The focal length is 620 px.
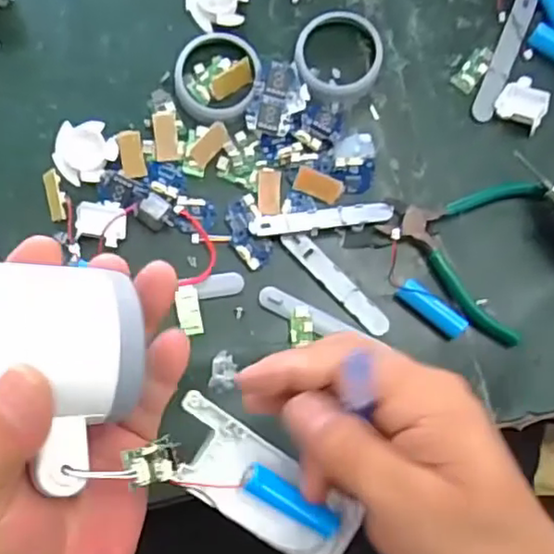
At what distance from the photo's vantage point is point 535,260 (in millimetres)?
447

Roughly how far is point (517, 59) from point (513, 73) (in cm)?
1.1

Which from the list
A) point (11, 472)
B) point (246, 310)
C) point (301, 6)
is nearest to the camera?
point (11, 472)

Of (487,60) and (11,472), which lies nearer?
(11,472)

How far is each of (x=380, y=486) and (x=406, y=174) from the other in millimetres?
271

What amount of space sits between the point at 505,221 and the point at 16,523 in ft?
1.232

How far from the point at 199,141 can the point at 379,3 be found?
158 mm

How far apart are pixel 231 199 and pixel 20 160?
144 mm

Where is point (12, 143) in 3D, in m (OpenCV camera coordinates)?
(-0.180, -0.085, 0.434)

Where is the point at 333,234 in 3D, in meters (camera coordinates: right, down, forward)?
(0.036, -0.023, 0.438)

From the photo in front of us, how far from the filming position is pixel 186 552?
1.468 ft

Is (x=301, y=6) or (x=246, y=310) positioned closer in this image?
(x=246, y=310)

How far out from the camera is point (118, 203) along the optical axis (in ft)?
1.387

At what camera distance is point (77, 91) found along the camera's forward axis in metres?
0.447

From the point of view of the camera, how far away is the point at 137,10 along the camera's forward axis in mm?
463

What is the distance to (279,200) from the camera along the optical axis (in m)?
0.438

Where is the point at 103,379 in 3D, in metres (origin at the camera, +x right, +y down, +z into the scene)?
(-0.062, 0.037, 0.213)

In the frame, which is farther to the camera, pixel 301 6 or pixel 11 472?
pixel 301 6

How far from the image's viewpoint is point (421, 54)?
0.478 metres

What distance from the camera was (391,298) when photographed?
433 millimetres

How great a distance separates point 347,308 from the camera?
1.393 ft

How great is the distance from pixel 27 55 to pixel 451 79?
289 millimetres

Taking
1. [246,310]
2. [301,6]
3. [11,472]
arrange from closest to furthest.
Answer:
[11,472] → [246,310] → [301,6]
